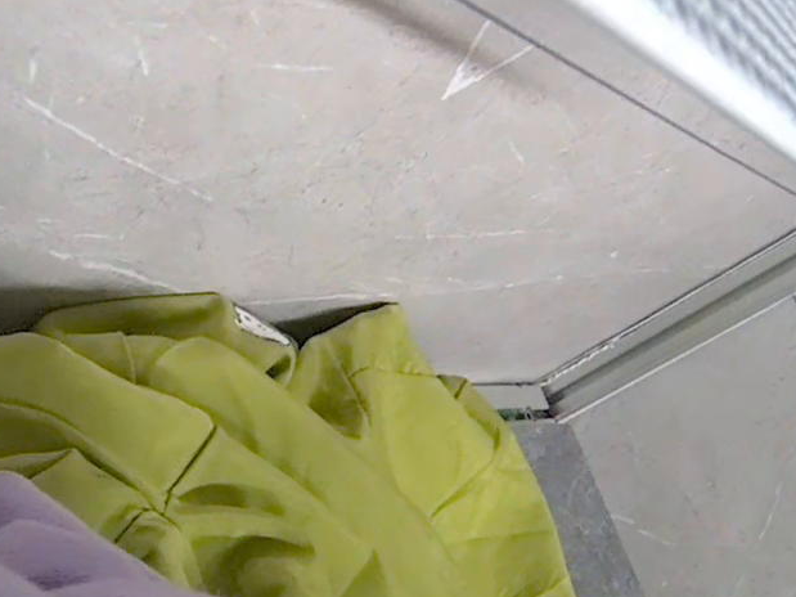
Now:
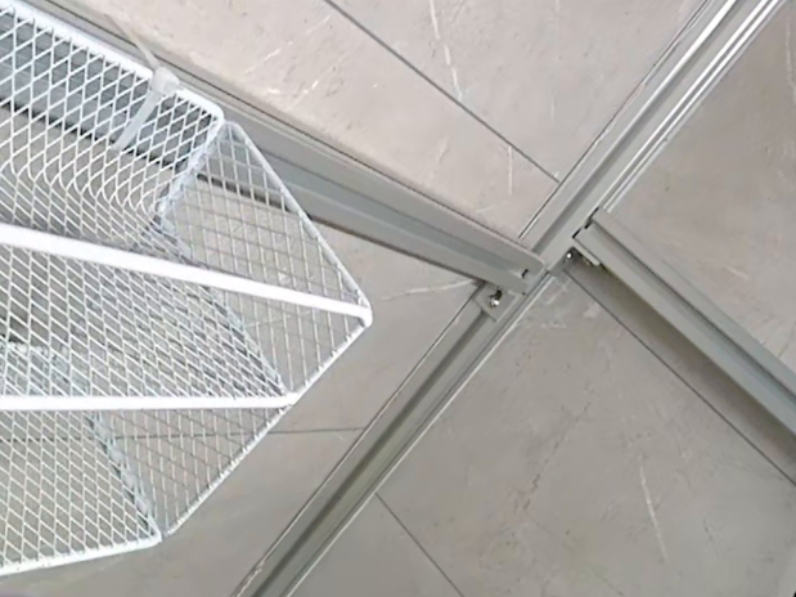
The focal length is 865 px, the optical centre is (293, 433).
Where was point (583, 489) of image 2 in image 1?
out of view
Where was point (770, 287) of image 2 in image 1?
out of view
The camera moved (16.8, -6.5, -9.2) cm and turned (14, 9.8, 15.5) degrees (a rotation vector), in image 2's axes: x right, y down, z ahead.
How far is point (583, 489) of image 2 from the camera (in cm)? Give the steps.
In image 1: out of view, so can't triangulate
Depth ≈ 71.0 cm
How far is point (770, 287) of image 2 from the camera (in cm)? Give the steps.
In image 1: out of view, so can't triangulate
Depth ≈ 63.6 cm
